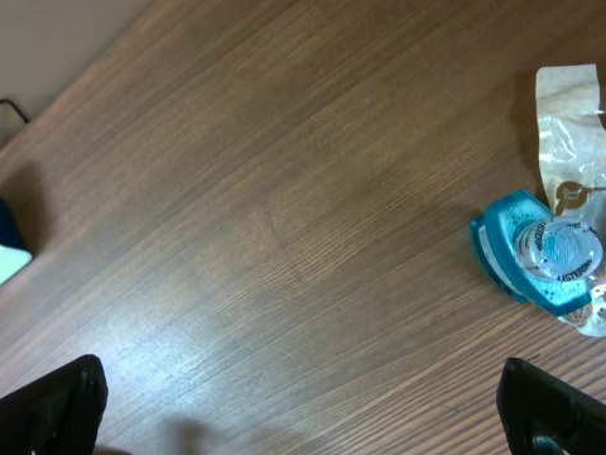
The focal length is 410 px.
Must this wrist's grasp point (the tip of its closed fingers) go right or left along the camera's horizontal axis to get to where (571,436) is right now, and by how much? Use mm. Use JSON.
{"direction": "right", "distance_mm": 47}

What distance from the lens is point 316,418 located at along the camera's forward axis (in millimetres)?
390

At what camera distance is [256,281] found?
1.377 feet

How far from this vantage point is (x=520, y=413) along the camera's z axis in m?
0.085

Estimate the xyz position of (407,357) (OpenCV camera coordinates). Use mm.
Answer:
(95, 118, 372)

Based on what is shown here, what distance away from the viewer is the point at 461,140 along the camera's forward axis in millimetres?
375

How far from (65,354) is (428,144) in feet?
1.544

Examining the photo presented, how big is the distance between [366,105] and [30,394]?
0.381 m

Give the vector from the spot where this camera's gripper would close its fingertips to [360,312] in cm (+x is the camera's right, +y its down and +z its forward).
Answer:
(5.5, 4.6, 29.2)

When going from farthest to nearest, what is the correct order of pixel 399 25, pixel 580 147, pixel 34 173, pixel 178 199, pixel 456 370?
1. pixel 34 173
2. pixel 178 199
3. pixel 399 25
4. pixel 456 370
5. pixel 580 147

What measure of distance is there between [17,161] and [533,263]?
1.964ft

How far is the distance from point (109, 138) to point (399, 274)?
373mm

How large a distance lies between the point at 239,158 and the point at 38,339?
33.5 cm

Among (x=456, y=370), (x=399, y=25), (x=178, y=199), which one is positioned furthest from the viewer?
(x=178, y=199)

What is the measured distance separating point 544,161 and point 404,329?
0.188 metres

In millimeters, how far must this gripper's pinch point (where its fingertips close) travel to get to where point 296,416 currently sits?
336

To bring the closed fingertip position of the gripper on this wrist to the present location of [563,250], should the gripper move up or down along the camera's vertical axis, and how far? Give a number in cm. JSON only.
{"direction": "up", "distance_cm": 2.4}

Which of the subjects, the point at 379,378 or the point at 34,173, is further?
the point at 34,173

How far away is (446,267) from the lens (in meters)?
0.369

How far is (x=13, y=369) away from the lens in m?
0.502

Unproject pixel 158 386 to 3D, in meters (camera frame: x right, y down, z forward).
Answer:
(-0.157, 0.172, 0.441)

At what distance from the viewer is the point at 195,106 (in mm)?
460

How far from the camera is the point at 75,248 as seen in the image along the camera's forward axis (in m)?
0.491

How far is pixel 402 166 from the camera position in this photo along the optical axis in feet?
1.275

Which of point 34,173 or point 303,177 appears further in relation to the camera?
point 34,173

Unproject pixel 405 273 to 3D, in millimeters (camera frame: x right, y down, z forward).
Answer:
(95, 43, 379)

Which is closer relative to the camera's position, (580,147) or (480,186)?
(580,147)
